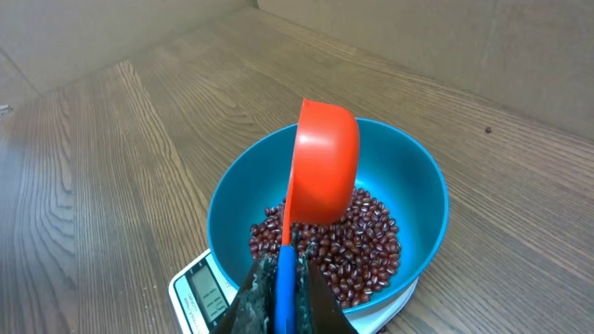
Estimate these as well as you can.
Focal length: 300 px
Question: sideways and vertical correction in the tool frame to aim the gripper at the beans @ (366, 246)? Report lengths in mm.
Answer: right 56, down 86

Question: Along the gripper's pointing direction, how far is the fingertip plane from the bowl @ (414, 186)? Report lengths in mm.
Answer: 138

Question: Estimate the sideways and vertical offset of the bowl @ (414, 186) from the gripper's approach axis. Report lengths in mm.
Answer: right 93, down 42

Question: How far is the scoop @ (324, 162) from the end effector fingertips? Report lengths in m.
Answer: 0.051

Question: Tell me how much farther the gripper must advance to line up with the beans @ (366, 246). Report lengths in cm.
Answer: 11.9

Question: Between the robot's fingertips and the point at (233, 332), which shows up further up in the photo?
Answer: the robot's fingertips

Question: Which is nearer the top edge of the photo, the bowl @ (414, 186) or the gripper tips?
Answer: the bowl @ (414, 186)

